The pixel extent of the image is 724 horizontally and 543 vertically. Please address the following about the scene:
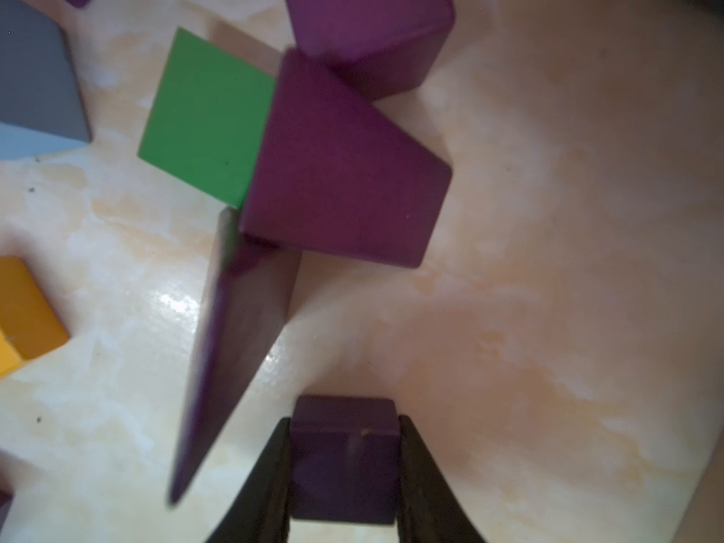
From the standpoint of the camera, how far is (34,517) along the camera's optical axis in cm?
10.3

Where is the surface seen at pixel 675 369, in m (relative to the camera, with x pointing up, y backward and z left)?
(-0.028, -0.101, -0.095)

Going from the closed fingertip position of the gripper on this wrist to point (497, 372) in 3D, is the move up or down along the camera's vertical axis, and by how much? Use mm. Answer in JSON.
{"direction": "up", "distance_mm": 18}

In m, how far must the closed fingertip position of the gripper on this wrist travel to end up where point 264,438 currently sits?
0.03

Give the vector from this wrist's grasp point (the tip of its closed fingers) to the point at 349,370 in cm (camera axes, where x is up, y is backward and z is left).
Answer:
(1.8, 0.0, -0.2)

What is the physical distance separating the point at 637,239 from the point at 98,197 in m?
0.16

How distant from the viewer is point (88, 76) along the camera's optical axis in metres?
0.08

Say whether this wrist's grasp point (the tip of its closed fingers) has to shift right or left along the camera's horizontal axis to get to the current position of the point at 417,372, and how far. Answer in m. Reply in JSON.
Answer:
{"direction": "right", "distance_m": 0.024}

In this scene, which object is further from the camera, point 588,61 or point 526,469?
point 526,469

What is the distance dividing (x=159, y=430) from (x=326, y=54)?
0.12 meters

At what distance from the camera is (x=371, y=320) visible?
0.09 metres

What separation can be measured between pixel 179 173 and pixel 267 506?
7.4 cm

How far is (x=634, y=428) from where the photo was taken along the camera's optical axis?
0.340ft

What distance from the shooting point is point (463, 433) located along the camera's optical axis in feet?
0.34

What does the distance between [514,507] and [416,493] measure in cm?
5.6

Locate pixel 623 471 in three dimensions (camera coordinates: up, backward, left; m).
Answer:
(-0.060, -0.106, -0.083)

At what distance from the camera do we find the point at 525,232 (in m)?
0.09

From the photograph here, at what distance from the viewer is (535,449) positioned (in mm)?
104

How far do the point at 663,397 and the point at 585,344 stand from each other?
30mm

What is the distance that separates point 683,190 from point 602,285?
0.03 metres

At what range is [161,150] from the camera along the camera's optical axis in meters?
0.07

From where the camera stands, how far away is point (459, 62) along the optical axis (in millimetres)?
82

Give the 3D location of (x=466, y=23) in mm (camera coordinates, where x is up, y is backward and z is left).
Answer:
(61, -81, -27)

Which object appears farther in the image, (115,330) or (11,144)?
(115,330)
